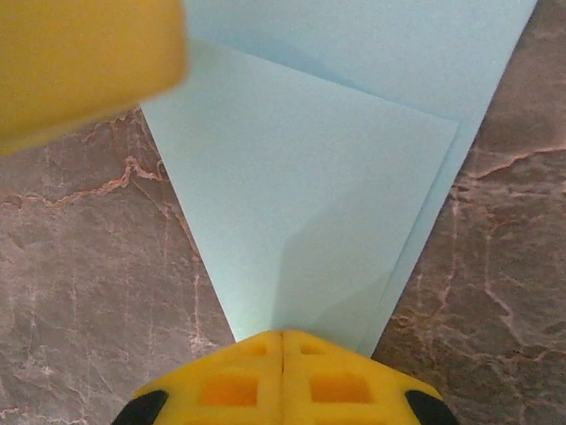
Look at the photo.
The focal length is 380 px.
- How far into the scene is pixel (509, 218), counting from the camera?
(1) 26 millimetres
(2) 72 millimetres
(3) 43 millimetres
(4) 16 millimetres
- (2) 72 millimetres
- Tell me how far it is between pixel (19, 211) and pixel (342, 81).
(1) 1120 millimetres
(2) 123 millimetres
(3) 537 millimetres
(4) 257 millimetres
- (2) 123 millimetres
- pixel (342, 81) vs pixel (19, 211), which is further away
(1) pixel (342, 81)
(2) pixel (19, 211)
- (2) pixel (19, 211)
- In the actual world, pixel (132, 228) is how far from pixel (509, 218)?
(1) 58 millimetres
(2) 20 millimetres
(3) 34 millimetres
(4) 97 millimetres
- (4) 97 millimetres
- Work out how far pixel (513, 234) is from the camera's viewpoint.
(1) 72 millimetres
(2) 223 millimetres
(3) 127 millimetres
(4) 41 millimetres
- (1) 72 millimetres
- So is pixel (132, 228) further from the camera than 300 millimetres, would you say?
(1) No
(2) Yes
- (1) No
